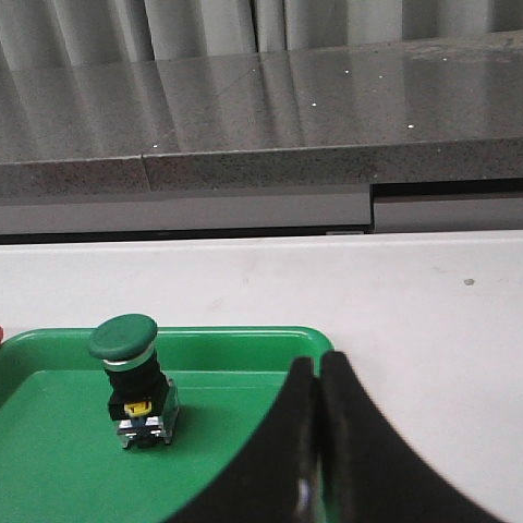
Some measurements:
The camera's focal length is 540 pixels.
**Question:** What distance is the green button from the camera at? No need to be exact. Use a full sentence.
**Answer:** The depth at the green button is 30 centimeters.

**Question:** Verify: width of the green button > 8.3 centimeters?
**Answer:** No.

